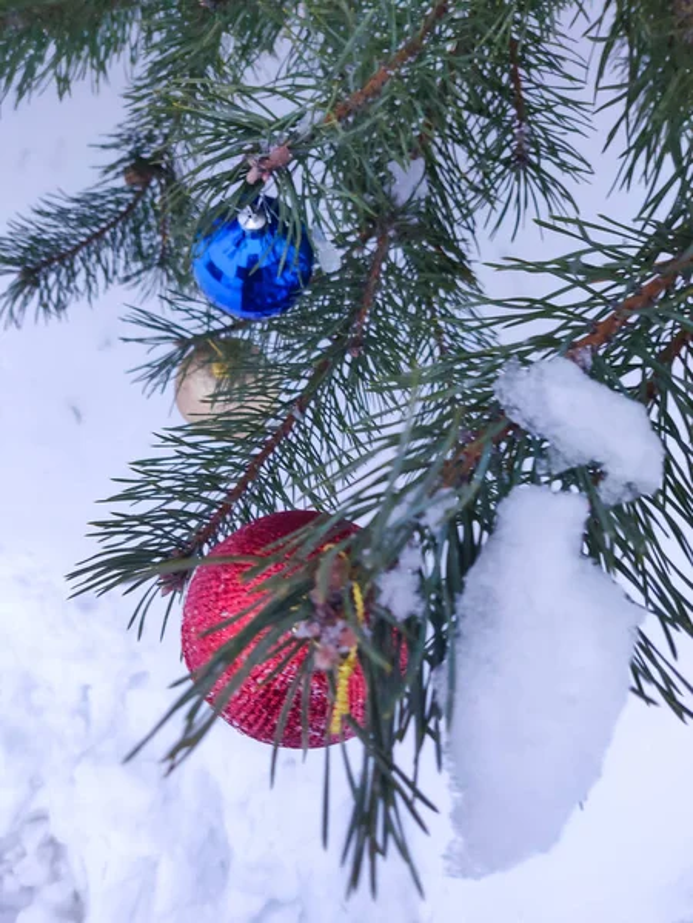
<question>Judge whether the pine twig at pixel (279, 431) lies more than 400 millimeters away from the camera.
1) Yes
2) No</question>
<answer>1</answer>
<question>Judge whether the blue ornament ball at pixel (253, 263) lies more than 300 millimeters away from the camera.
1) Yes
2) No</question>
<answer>1</answer>
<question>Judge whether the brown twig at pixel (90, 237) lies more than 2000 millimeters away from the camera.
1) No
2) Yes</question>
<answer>1</answer>
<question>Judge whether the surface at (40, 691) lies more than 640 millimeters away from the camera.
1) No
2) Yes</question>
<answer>2</answer>
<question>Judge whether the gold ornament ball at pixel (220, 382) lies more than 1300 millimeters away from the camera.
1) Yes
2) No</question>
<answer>2</answer>
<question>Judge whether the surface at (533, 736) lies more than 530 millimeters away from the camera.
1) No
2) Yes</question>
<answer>1</answer>
